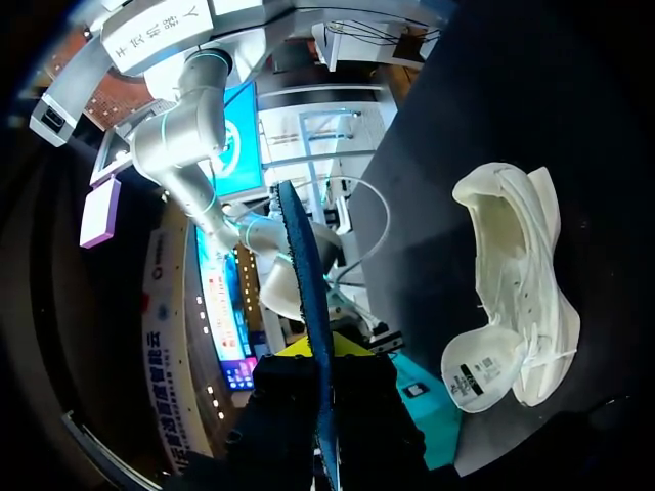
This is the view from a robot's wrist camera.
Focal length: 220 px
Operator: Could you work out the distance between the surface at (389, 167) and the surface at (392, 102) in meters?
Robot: 1.45
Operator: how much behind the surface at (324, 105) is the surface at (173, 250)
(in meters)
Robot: 2.57
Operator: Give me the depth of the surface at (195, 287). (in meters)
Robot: 5.21
